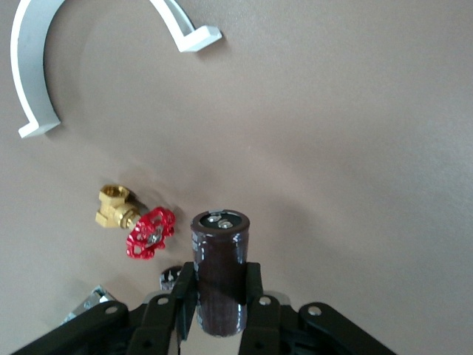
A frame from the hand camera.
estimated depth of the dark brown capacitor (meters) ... 0.144
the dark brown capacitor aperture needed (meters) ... 0.027
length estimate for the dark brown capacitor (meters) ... 0.068
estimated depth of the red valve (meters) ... 0.235
